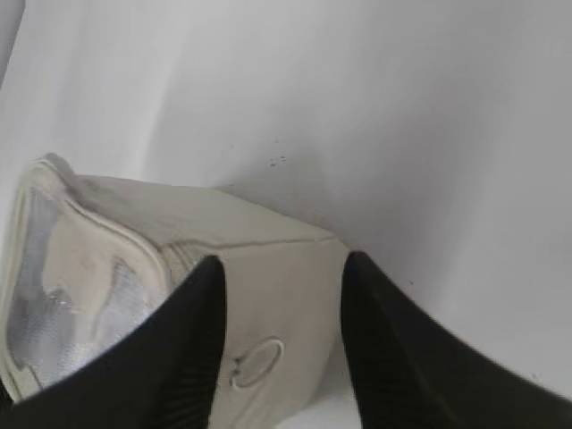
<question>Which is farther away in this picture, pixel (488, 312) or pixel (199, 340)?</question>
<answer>Pixel (488, 312)</answer>
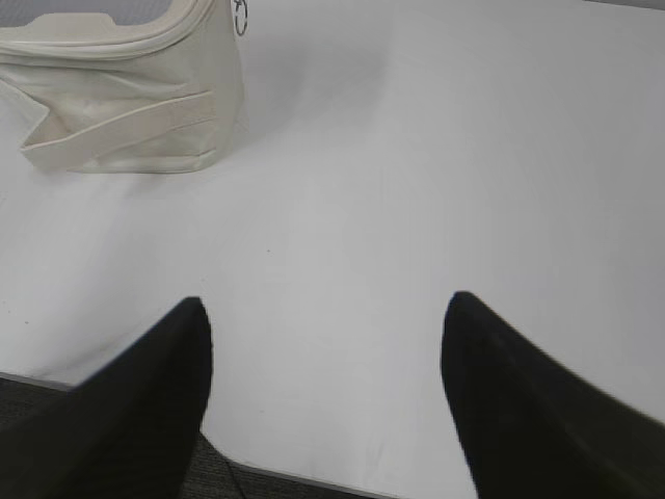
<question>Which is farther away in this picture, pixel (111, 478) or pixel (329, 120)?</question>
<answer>Pixel (329, 120)</answer>
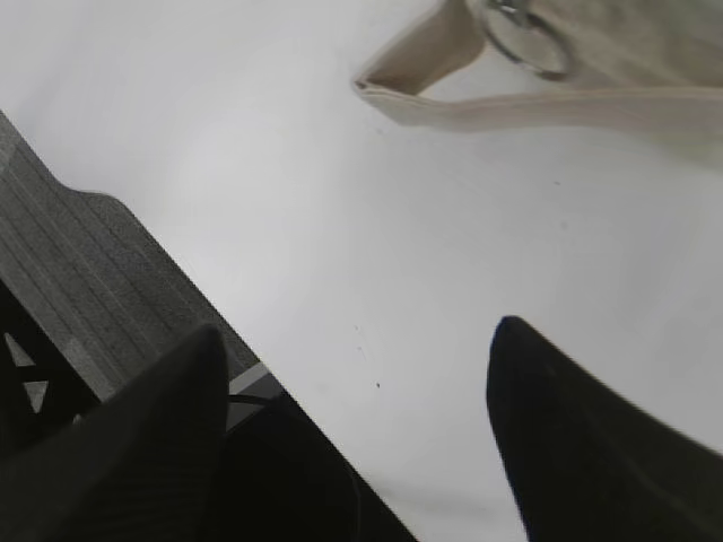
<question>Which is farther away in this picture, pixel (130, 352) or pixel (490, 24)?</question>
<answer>Pixel (130, 352)</answer>
